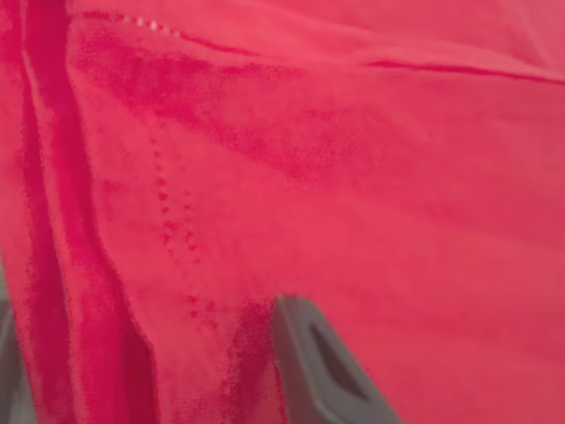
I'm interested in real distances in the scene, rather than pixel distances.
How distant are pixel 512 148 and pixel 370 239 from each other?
4.9cm

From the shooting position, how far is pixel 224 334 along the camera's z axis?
10.5 cm

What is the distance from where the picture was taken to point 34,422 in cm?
8.7

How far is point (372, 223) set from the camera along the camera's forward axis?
0.14 m

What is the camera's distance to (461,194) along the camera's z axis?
151 mm

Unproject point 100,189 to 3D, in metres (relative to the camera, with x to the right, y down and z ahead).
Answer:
(-0.030, -0.004, 0.103)

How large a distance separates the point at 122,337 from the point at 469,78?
10.2 centimetres

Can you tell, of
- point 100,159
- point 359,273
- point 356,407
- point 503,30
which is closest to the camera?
point 356,407

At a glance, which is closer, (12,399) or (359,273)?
(12,399)

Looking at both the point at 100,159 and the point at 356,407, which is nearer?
the point at 356,407

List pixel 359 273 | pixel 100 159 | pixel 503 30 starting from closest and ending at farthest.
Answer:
pixel 100 159, pixel 359 273, pixel 503 30

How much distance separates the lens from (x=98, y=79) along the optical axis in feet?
0.36

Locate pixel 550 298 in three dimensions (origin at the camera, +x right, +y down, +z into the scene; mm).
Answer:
(58, 19, 150)

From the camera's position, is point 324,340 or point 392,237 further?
point 392,237

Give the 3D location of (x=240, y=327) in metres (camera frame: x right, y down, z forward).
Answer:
(-0.007, 0.020, 0.108)

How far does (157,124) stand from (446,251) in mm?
68

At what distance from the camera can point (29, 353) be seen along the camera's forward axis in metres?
0.09

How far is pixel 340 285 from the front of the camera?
0.407 ft

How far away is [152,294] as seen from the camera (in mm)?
100

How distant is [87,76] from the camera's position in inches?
4.25

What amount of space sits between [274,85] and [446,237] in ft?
0.17

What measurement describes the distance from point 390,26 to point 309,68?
59 mm

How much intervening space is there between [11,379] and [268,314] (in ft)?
0.15
